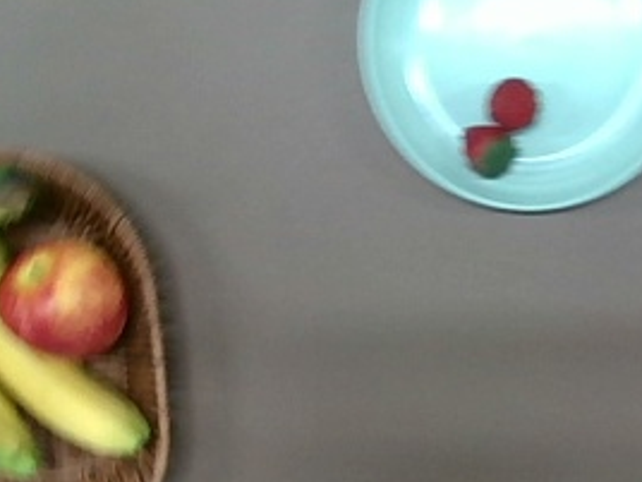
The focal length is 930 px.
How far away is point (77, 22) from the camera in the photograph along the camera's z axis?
2.049 ft

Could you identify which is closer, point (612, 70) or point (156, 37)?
point (612, 70)

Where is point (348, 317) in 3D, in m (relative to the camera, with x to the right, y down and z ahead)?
(0.019, 0.051, 0.608)

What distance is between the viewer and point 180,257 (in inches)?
24.79

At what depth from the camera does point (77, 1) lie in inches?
24.52

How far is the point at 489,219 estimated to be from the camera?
1.898 ft

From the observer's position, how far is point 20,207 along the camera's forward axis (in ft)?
1.893

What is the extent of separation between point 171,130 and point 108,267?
0.097 meters

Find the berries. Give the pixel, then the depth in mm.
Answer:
(487, 149), 551 mm

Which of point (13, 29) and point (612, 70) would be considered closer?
point (612, 70)

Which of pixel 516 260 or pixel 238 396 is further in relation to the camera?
pixel 238 396

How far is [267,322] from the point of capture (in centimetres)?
62.1

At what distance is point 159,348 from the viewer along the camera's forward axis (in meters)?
0.604

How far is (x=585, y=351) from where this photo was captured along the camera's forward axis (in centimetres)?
57.3

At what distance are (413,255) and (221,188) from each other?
0.432 ft

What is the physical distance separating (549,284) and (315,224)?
0.508 feet

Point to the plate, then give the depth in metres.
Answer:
(600,3), 0.543 metres

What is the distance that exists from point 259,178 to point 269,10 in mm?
103

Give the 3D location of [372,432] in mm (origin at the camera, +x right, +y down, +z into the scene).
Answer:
(35, 128, 613)
